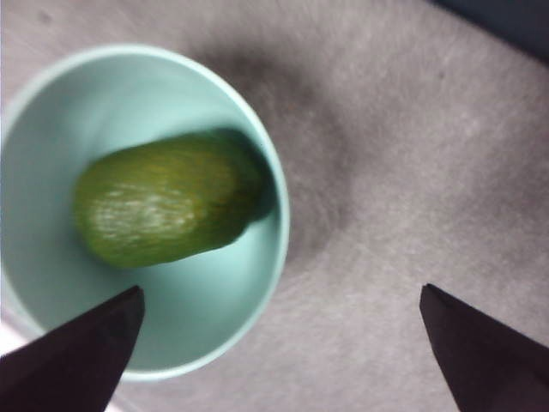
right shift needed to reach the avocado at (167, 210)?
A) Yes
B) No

B

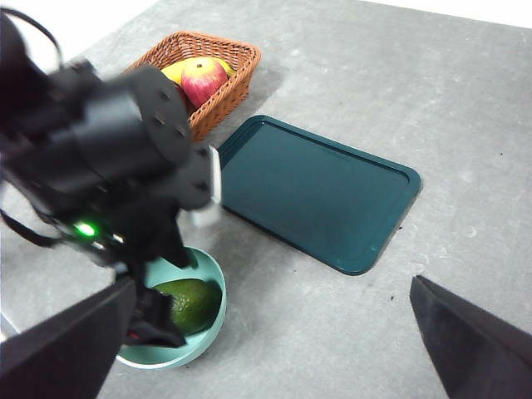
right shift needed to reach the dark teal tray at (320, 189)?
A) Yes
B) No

A

